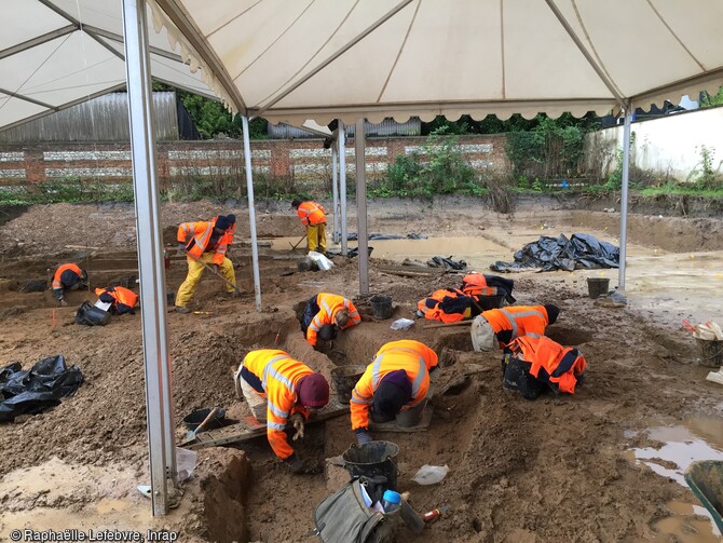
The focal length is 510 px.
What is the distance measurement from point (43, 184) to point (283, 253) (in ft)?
39.1

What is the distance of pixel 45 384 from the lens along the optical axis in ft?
15.1

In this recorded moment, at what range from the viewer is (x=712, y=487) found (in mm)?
1973

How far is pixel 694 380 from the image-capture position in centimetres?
424

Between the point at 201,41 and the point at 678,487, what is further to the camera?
the point at 201,41

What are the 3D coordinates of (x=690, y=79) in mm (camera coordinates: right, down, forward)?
(3424, -2001, 5332)

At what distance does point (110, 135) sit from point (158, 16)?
18.9m

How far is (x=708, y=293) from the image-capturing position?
23.4 feet

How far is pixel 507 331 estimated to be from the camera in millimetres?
4930

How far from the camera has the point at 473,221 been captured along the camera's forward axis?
61.1 ft

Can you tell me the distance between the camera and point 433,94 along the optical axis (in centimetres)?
651

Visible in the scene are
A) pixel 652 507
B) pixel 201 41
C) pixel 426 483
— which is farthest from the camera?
pixel 201 41

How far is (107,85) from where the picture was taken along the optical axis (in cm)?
947

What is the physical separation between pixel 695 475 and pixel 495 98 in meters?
5.57

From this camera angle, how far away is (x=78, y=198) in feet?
60.7

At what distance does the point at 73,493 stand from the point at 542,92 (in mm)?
6354

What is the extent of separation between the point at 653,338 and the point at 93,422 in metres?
5.31

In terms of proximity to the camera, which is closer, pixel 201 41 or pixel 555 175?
pixel 201 41

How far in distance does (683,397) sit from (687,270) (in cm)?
621

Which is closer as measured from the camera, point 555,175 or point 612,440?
point 612,440

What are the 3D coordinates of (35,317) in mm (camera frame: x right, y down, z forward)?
(-4672, 664, 7324)

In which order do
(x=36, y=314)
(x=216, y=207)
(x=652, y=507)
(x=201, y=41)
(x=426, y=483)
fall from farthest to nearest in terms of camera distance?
(x=216, y=207), (x=36, y=314), (x=201, y=41), (x=426, y=483), (x=652, y=507)

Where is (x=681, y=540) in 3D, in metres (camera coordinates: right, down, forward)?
(1.46, 1.22, 2.33)
